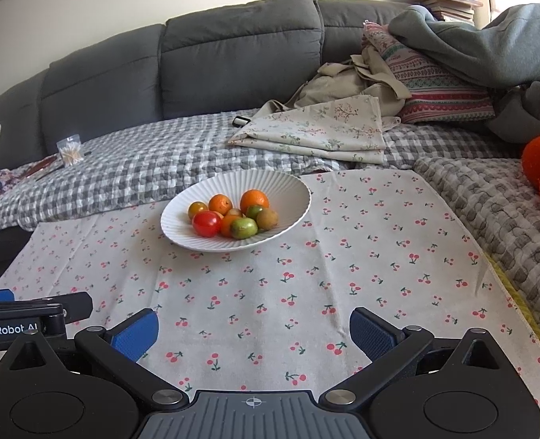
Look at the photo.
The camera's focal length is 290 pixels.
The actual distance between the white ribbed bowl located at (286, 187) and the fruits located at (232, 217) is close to 105mm.
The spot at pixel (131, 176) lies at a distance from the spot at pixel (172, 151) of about 103mm.
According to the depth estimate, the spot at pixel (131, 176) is 550mm from the camera.
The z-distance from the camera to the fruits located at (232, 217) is 400mm.
